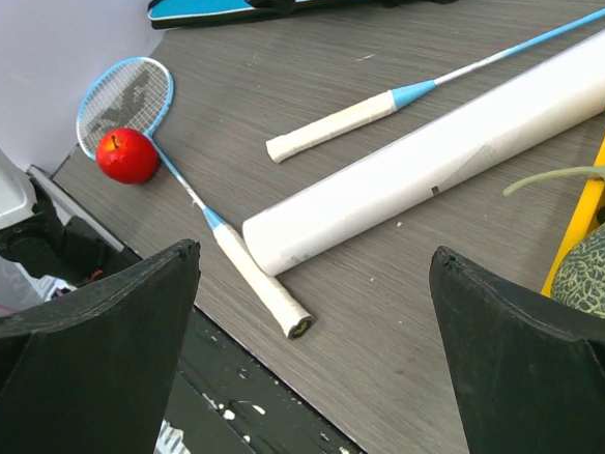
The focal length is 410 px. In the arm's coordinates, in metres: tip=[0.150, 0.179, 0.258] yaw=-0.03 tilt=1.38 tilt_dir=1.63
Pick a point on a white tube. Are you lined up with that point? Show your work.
White tube: pixel (570, 88)
Going straight down, the gripper lands at: (432, 348)
Gap right in the picture ≈ 0.152 m
Gap up in the picture ≈ 0.201 m
Picture right, in the arm's axes = (cos(yaw), sin(yaw)) = (cos(-0.03), sin(-0.03)) = (1.000, -0.030)
Picture up, in the arm's axes = (-sin(yaw), cos(yaw)) = (0.030, 1.000)
Move = gap right · picture right + gap up · picture up = 0.152 · (1.000, -0.030) + 0.201 · (0.030, 1.000) = (0.158, 0.196) m
New position = tip + move = (0.150, 0.179) + (0.158, 0.196) = (0.308, 0.375) m
Length of the move = √(0.158² + 0.196²) = 0.252 m
Lined up (within 0.02 m)? 0.252 ≥ 0.02, so no
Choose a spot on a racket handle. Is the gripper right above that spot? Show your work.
Racket handle: pixel (282, 147)
Going straight down, the gripper lands at: (432, 348)
Gap right in the picture ≈ -0.144 m
Gap up in the picture ≈ 0.233 m
Picture right, in the arm's axes = (cos(yaw), sin(yaw)) = (cos(-0.03), sin(-0.03)) = (1.000, -0.030)
Picture up, in the arm's axes = (-sin(yaw), cos(yaw)) = (0.030, 1.000)
Move = gap right · picture right + gap up · picture up = -0.144 · (1.000, -0.030) + 0.233 · (0.030, 1.000) = (-0.137, 0.237) m
New position = tip + move = (0.150, 0.179) + (-0.137, 0.237) = (0.013, 0.416) m
Length of the move = √((-0.137)² + 0.237²) = 0.274 m
Lined up (within 0.02 m)? 0.274 ≥ 0.02, so no
